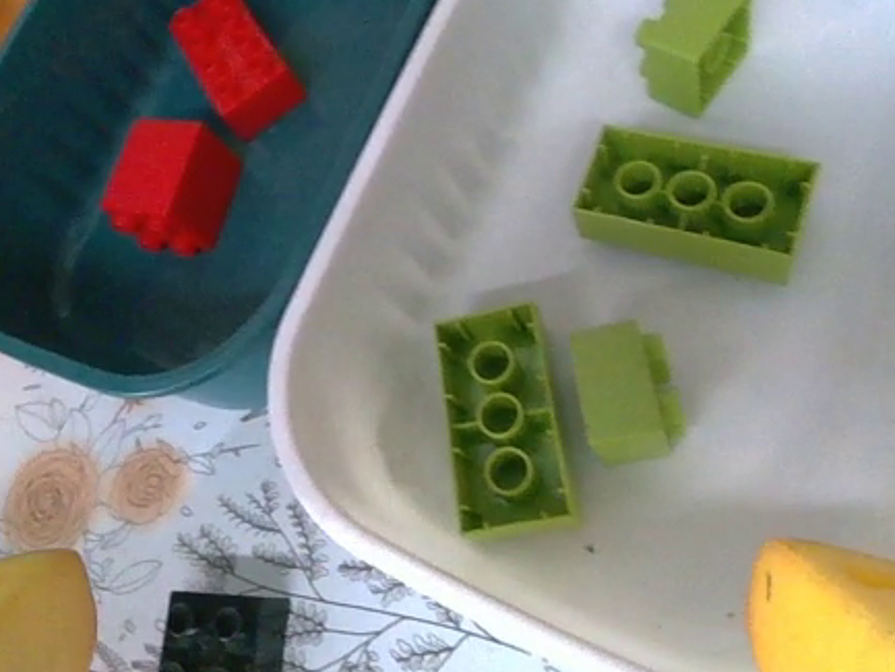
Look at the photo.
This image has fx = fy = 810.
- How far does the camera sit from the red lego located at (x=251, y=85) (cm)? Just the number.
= 31.2
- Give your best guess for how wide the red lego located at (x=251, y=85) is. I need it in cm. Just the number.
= 3.1
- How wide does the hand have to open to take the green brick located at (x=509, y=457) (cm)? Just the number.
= 3.1
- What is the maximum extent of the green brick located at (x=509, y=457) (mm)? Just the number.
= 63
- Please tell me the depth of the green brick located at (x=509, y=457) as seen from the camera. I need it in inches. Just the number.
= 9.0
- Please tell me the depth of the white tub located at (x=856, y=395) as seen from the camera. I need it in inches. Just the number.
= 8.7
